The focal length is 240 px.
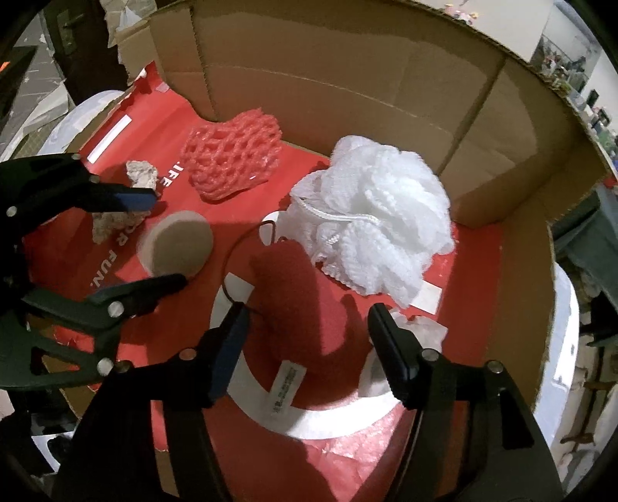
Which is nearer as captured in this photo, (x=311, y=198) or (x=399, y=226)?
(x=399, y=226)

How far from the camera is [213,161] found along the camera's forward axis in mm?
124

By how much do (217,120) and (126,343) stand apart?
21.7cm

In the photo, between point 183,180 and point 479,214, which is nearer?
point 479,214

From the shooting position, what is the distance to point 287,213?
0.465 ft

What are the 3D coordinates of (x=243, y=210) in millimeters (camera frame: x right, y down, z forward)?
(-45, -26, 165)

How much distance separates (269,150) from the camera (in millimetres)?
155

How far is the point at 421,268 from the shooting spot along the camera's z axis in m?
0.110

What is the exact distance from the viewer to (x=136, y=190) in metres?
0.121

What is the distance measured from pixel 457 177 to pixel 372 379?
14.2cm

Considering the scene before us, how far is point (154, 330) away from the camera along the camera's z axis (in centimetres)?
12.7

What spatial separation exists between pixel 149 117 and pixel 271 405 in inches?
10.39

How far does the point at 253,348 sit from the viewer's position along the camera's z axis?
0.421 ft

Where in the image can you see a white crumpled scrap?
[417, 328]

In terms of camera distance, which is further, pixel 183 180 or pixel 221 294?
pixel 183 180

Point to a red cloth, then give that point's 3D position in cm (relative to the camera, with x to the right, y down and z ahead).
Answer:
(301, 301), at (-0.2, 2.6, 11.1)

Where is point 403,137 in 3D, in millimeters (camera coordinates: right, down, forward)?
(64, -73, 138)

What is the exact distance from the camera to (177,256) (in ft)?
0.449

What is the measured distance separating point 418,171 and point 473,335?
0.109m
